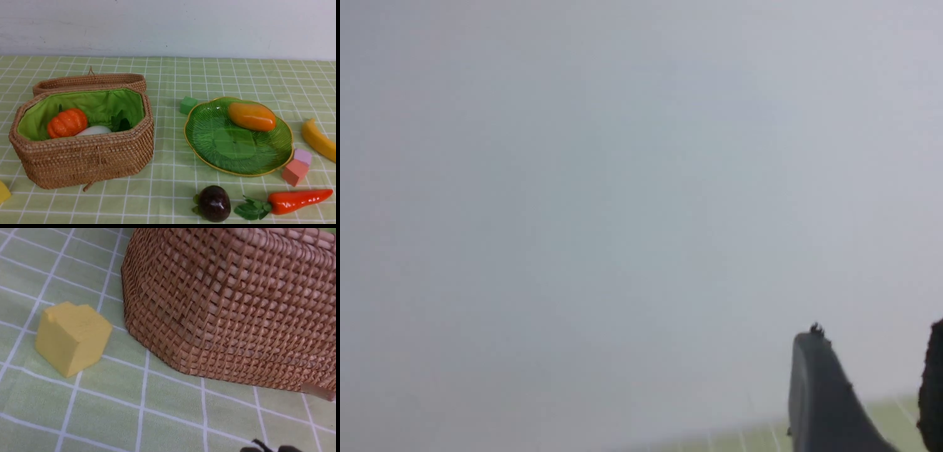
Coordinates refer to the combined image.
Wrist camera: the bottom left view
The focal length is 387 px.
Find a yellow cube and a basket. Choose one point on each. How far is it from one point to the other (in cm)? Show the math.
Yellow cube: pixel (73, 338), depth ≈ 24.5 cm
Basket: pixel (254, 303), depth ≈ 26.2 cm
Offset in the image plane ≈ 12.3 cm
Depth offset = 26.2 − 24.5 = 1.7 cm
Distance = √(offset in the image plane² + depth offset²) = √(12.3² + 1.7²) = 12.4 cm
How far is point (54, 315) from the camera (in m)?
0.252
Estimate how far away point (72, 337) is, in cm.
24.5
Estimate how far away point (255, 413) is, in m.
0.306
